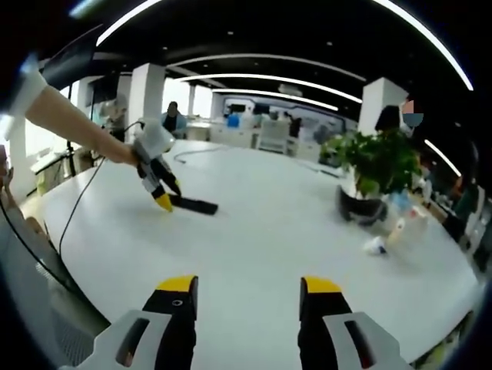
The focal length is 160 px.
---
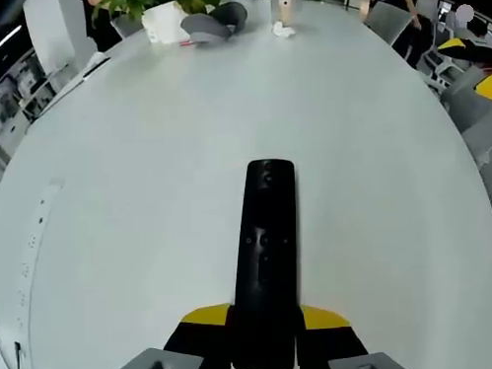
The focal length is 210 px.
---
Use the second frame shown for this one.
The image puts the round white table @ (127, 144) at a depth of 214 mm.
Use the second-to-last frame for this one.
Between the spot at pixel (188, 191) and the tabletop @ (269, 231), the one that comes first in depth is the tabletop @ (269, 231).
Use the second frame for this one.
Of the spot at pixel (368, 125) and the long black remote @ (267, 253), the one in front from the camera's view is the long black remote @ (267, 253).
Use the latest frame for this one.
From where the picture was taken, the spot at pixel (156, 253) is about 141 mm away.
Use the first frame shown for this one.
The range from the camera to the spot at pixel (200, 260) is 245 mm.
